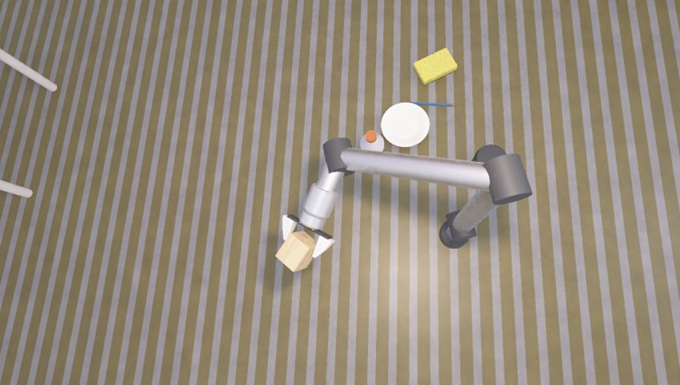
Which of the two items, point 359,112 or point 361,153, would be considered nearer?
point 361,153

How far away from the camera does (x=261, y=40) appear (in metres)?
1.433

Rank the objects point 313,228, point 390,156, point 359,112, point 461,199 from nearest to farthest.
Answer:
point 390,156 < point 313,228 < point 461,199 < point 359,112

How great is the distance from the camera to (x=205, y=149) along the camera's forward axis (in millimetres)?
1354

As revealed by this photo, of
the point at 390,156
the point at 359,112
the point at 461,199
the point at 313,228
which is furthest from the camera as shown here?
the point at 359,112

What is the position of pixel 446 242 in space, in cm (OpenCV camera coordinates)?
(28.7, 13.5, 115.5)

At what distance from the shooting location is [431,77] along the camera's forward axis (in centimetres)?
129.1

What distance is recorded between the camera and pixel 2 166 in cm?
143.2

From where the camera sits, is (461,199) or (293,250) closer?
(293,250)

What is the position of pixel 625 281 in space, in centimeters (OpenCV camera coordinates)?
(73.9, 23.2, 110.7)

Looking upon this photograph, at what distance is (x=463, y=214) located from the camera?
913mm

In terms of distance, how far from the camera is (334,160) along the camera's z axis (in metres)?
0.861

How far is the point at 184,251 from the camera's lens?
4.189ft

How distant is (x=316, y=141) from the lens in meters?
1.314

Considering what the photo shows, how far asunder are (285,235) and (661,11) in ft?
4.281

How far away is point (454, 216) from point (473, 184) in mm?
349

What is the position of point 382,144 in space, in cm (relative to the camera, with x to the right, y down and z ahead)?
(11.3, -12.8, 114.7)

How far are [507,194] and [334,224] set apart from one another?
2.156 ft

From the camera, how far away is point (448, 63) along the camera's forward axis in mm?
1295

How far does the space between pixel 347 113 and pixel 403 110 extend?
0.172 meters

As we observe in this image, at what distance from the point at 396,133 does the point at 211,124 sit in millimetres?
592

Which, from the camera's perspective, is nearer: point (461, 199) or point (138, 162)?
point (461, 199)

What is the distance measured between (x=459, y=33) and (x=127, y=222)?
1196mm
